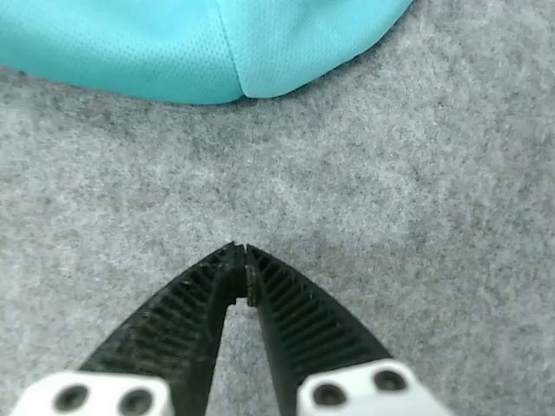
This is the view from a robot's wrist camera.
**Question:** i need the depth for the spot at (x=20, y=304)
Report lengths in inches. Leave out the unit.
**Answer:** 5

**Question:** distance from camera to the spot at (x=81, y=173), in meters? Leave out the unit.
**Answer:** 0.14

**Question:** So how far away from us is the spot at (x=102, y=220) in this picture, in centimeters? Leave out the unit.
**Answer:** 14

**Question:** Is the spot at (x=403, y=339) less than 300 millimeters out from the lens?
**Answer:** yep

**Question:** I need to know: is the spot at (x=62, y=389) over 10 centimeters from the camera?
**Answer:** nope

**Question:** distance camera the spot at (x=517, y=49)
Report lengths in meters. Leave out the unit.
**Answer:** 0.15

